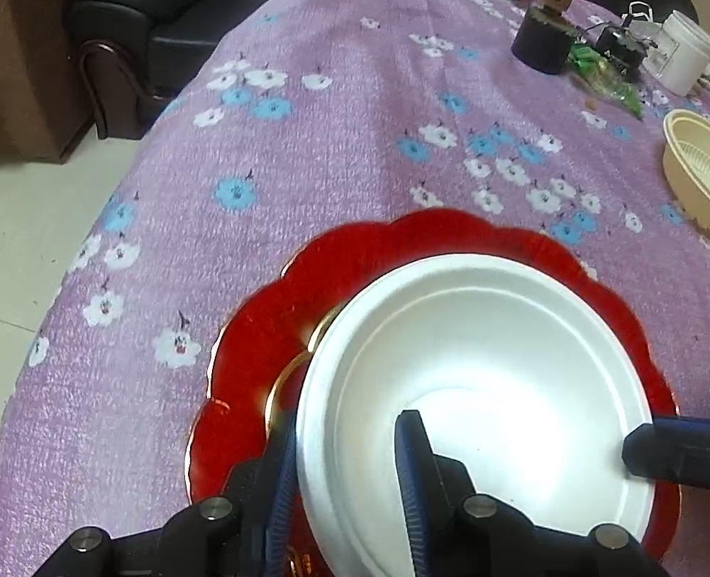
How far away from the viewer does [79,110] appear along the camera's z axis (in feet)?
3.745

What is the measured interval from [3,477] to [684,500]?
1.195 feet

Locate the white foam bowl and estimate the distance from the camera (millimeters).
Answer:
[484, 379], 166 millimeters

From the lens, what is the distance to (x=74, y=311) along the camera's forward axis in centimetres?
17.9

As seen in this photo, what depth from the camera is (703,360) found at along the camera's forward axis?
0.237 m

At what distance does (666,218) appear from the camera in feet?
0.988

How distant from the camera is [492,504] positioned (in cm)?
7.7

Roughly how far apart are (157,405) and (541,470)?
0.529ft

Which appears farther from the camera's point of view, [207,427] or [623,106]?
[623,106]

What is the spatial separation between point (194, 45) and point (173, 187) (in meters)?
0.964

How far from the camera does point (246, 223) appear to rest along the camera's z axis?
0.721 ft

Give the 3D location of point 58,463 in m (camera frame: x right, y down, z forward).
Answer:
(-0.127, 0.073, 0.144)

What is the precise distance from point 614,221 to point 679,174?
10.5 cm

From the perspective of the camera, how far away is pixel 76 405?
0.158 meters

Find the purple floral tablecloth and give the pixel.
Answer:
(353, 116)

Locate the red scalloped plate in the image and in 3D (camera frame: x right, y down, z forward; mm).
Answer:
(254,372), at (-34, 28, 142)

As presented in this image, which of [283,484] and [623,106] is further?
[623,106]

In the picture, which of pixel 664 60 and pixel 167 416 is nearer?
pixel 167 416

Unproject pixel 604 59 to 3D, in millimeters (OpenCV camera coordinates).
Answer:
(275, -256, 376)

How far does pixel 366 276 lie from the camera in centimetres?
17.1
